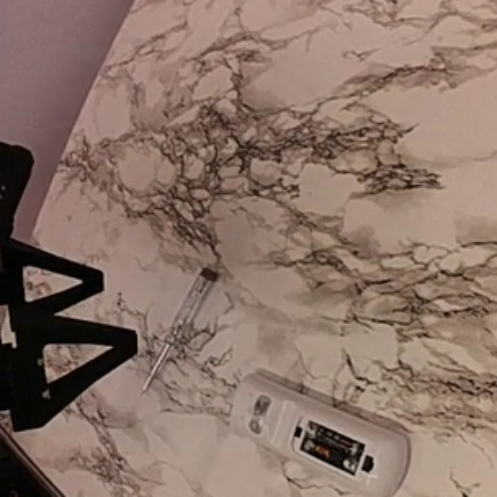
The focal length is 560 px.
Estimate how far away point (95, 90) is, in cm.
68.5
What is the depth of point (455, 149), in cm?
38.2
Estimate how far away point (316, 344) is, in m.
0.40
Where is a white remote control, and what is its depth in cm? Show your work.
Position in the image: (352, 450)
Edge pixels: (307, 464), (332, 405)
Span in pixels = sqrt((332 - 307)**2 + (464 - 405)**2) = 64 px
True span ~ 4.3 cm
Depth = focal length * true span / span in pixels = 560 * 4.3 / 64 = 37.6 cm
